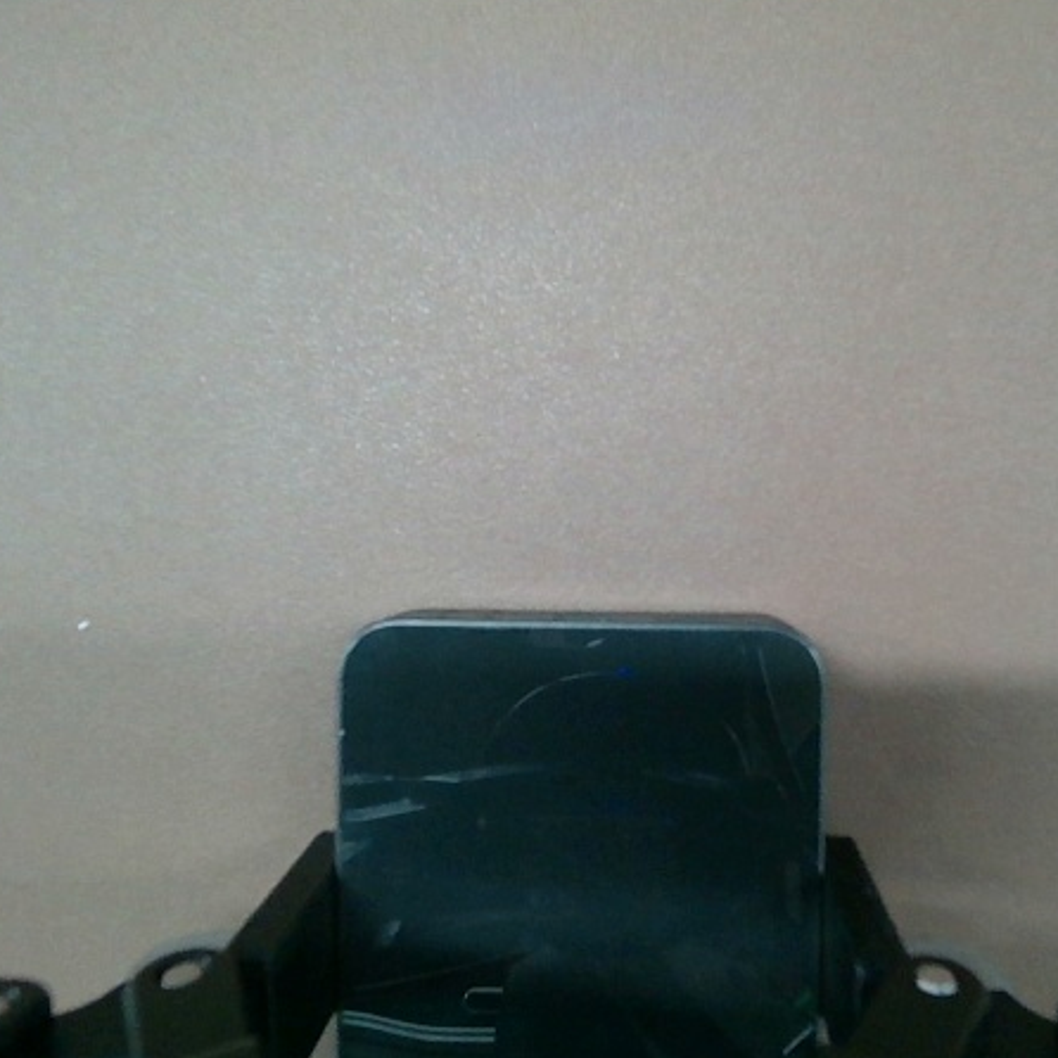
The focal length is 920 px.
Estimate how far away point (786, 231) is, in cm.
15.2
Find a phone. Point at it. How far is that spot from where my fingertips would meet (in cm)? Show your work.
Where the fingertips would meet: at (593, 871), depth ≈ 16.4 cm
Phone: at (582, 819), depth ≈ 13.6 cm
Ahead = object depth − fingertip depth = 13.6 − 16.4 = -2.8 cm
Right of the fingertips ≈ 0.0 cm
Down from the fingertips ≈ -1.8 cm
Straight-line distance = √(ahead² + right² + down²) = √((-2.8)² + 0.0² + (-1.8)²) = 3.3 cm
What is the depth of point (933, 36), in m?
0.151
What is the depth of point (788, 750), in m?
0.134
